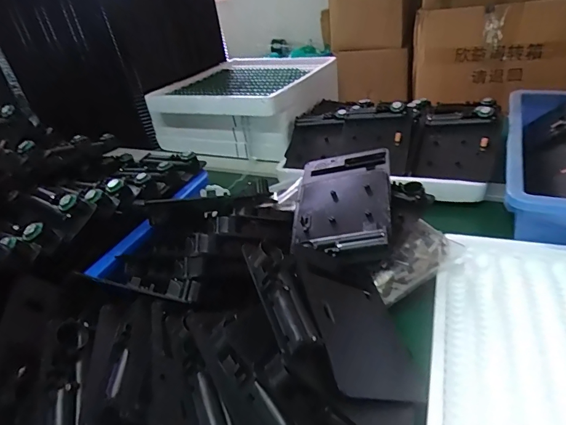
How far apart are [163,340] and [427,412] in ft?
0.662

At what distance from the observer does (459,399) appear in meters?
0.322

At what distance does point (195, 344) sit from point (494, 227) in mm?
475

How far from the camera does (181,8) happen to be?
892mm

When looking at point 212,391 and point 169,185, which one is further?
point 169,185

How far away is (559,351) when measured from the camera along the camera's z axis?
34.3 cm

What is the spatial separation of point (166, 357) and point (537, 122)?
0.711 metres

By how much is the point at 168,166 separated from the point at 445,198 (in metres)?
0.387

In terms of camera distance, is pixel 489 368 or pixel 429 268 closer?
pixel 489 368

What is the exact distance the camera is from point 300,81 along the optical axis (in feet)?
2.543

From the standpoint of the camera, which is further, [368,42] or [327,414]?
[368,42]

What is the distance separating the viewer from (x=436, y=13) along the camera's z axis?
1.592 m

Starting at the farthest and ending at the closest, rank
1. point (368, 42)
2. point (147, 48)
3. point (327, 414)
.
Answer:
point (368, 42) > point (147, 48) > point (327, 414)

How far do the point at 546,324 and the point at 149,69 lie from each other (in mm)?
833

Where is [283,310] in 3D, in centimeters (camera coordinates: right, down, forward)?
(0.0, 7.0, 29.3)

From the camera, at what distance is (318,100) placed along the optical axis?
0.834 metres

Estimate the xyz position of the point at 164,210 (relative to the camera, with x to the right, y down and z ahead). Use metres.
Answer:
(-0.132, -0.002, 0.461)

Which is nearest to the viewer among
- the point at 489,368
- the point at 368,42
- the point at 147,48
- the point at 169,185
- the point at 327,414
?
the point at 327,414

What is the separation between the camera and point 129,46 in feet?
2.666

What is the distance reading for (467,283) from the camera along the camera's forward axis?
42.5 centimetres

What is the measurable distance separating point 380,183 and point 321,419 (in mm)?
279

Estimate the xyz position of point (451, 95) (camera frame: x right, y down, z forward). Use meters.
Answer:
(0.719, -0.500, 1.700)

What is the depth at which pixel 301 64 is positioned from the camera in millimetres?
933
